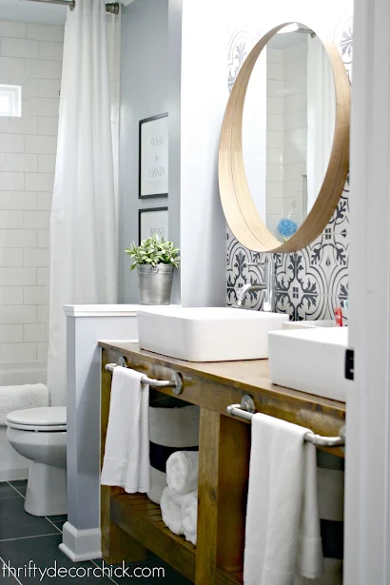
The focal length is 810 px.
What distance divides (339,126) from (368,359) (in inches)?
52.4

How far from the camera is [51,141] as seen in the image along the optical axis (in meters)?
5.23

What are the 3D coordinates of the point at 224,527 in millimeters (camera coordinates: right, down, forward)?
(85, 689, 2376)

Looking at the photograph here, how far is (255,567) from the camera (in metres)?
2.09

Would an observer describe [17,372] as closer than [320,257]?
No

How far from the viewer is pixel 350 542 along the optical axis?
1536 millimetres

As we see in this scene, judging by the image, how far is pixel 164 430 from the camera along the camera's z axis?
9.67 feet

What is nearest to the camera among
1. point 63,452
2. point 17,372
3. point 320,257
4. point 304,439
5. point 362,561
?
point 362,561

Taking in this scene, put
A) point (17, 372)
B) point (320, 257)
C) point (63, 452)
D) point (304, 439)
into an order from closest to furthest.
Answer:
point (304, 439) → point (320, 257) → point (63, 452) → point (17, 372)

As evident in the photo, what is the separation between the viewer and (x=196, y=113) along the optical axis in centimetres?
343

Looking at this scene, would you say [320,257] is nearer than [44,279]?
Yes

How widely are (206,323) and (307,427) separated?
2.45 feet

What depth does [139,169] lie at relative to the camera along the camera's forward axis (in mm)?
4465

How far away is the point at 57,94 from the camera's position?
5.22 metres

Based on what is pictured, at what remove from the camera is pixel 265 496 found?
6.84ft

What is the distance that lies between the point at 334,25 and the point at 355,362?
5.22 feet

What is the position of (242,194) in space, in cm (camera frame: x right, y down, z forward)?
(19, -40, 331)

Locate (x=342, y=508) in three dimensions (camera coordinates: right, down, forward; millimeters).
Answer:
(388, 567, 2127)

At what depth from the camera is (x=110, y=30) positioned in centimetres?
455

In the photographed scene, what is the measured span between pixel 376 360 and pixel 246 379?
90 centimetres

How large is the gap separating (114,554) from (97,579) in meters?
0.16

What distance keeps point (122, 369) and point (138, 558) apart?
0.86 m

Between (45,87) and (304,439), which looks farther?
(45,87)
